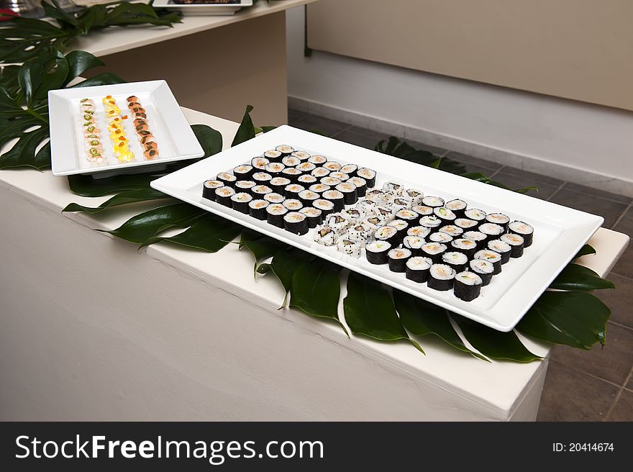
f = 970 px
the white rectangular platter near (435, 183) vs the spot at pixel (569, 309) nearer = the spot at pixel (569, 309)
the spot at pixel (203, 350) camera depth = 119.9cm
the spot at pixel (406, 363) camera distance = 99.7cm
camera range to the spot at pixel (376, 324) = 103.7cm
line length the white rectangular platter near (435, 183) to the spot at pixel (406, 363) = 32.4cm
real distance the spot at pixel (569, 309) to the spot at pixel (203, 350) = 44.3cm
